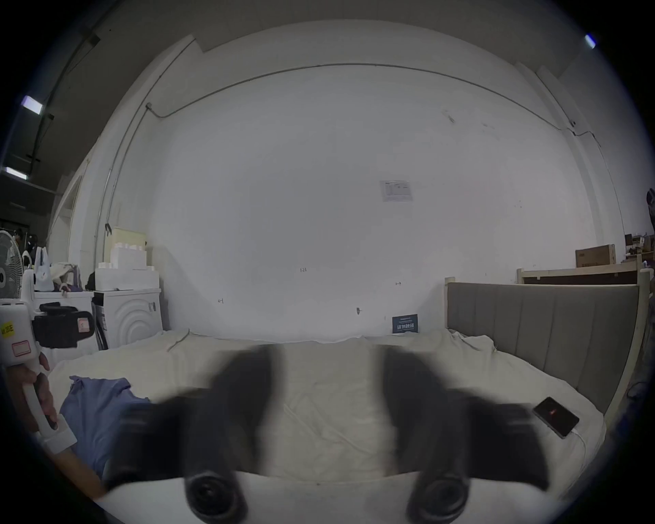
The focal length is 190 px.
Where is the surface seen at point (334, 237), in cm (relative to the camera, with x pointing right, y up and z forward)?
(4.4, 15.9, 125.3)

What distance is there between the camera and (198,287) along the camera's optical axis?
1.304 metres

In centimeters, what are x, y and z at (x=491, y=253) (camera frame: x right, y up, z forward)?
(126.9, 6.6, 115.0)

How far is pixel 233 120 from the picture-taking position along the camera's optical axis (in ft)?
4.658

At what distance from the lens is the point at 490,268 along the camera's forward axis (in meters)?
1.144

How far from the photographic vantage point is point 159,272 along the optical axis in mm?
1349

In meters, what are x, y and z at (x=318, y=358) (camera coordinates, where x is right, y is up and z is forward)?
(-0.043, -0.459, 0.849)

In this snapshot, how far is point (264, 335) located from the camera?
1230 mm

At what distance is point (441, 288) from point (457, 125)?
1.536 metres

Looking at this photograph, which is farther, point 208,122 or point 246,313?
point 208,122

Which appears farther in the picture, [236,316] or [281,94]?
[281,94]

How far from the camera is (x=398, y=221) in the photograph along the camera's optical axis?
1.231m

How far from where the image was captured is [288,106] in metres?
1.381

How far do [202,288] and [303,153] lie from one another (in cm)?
130.0

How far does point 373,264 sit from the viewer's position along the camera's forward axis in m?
1.223

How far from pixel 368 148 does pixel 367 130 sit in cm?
20.0

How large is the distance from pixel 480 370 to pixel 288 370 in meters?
0.746

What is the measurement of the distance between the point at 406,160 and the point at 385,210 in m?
0.465

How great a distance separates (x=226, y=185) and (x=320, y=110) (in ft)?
3.361

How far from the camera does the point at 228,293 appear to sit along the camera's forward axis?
1.277 meters

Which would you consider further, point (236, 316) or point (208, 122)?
point (208, 122)
